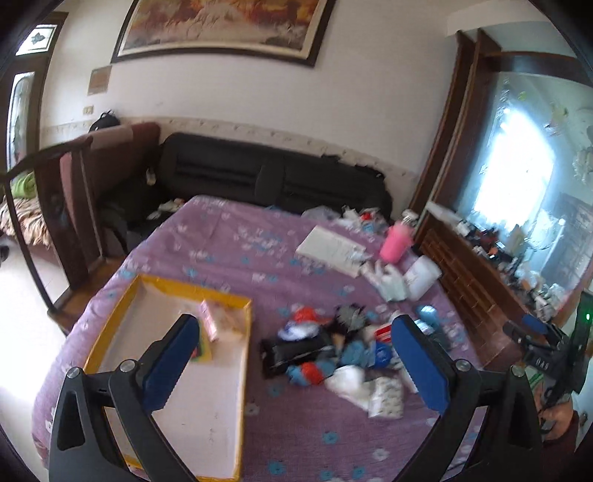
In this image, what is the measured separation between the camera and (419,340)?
0.081 metres

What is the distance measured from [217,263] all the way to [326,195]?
4.172 ft

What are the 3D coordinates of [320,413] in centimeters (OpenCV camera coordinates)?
(3.8, 25.4, 28.5)

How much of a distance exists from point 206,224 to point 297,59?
1.527 m

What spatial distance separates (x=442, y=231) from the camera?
126.6 cm

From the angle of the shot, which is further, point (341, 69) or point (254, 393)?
point (341, 69)

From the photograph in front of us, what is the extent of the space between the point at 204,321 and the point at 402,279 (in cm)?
50.3

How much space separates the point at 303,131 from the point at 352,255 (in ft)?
4.341

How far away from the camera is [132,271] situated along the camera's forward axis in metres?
0.398

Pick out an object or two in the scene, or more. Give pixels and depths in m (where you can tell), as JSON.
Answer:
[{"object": "small pink packet", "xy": [208, 322], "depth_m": 0.339}, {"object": "dark wooden sideboard", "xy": [478, 281], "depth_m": 0.898}, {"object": "shallow yellow-rimmed cardboard tray", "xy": [242, 367]}, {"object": "pink plastic bottle", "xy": [397, 245], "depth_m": 0.698}, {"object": "white plastic container", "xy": [422, 275], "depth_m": 0.548}, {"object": "purple flowered tablecloth", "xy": [229, 245], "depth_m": 0.596}]

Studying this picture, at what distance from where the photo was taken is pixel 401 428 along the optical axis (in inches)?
10.61

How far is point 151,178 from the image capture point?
4.479ft

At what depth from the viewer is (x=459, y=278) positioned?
1.034m

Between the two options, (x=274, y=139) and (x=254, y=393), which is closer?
(x=254, y=393)

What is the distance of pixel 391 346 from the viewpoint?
388mm

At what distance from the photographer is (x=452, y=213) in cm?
133.3

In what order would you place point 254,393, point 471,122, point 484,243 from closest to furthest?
point 254,393 < point 484,243 < point 471,122

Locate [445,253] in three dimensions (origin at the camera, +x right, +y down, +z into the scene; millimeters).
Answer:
(928, 28, 1191)
